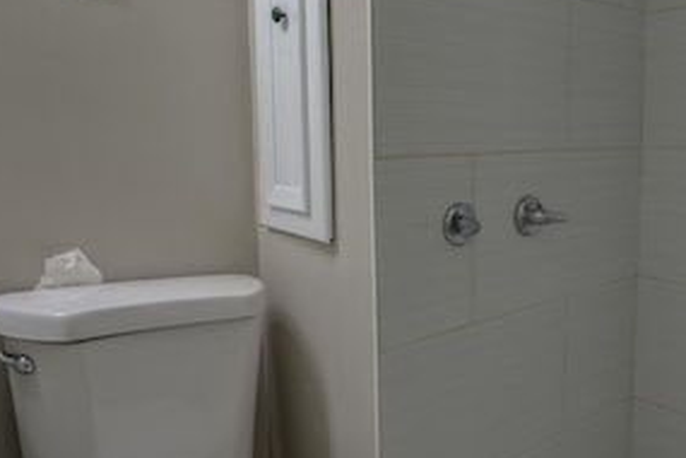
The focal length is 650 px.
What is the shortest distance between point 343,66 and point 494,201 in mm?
375

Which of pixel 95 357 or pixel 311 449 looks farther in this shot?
pixel 311 449

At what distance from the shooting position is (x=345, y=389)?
1213mm

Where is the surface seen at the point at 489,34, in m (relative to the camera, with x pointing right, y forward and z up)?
(0.27, 1.16, 0.36)

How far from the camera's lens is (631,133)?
1469 millimetres

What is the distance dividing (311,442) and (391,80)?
751mm

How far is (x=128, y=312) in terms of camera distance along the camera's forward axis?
115 centimetres

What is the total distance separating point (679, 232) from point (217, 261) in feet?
3.49

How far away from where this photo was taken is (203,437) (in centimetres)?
125

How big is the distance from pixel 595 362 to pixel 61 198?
46.6 inches

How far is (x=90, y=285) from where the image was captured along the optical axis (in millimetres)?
1278

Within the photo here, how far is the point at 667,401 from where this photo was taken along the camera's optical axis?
5.01ft

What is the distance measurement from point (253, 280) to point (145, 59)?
1.55 ft

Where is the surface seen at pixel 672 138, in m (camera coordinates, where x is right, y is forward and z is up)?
(0.79, 1.44, 0.22)

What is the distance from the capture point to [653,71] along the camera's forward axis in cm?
146

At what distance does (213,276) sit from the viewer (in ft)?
4.61

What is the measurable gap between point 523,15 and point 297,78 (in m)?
0.45

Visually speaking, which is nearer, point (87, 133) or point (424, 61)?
point (424, 61)

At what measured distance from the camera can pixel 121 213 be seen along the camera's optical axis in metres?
1.33

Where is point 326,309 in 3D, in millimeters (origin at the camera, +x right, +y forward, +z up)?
(-23, 1249, -150)

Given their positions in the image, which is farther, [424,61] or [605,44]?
[605,44]
